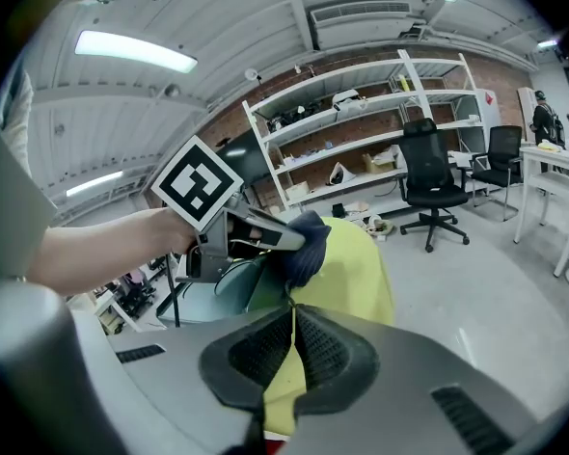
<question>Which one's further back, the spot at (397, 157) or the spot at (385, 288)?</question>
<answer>The spot at (397, 157)</answer>
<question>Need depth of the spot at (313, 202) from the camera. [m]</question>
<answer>2.51 meters</answer>
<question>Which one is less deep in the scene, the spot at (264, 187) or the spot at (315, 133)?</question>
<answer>The spot at (315, 133)</answer>
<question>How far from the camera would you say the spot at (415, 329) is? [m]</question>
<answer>0.56 meters</answer>
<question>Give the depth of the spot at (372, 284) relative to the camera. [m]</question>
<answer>0.20 meters</answer>
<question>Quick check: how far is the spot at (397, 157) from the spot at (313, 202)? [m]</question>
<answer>1.46 meters</answer>
